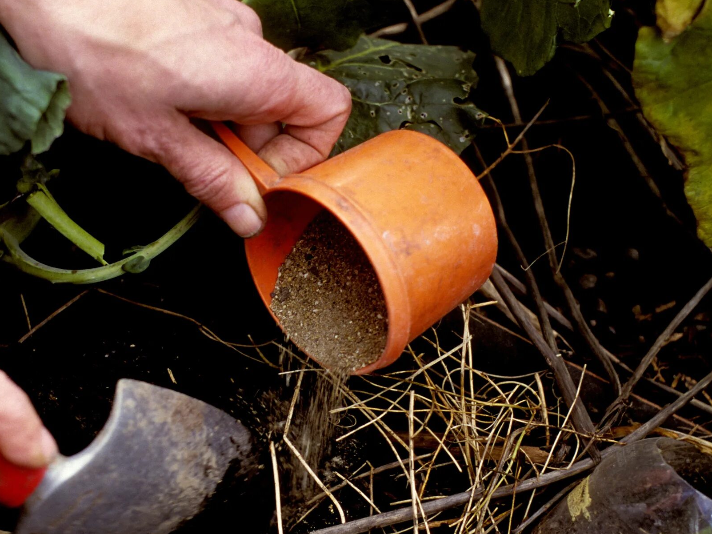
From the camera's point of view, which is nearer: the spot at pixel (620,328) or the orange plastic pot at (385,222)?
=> The orange plastic pot at (385,222) is nearer the lens.
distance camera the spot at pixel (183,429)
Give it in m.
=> The camera is 0.294 m from the spot at pixel (183,429).
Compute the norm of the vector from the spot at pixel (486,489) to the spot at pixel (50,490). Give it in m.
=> roughly 0.167 m
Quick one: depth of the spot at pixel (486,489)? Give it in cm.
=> 35.6 cm from the camera.
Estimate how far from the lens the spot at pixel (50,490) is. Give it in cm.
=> 26.6 cm.
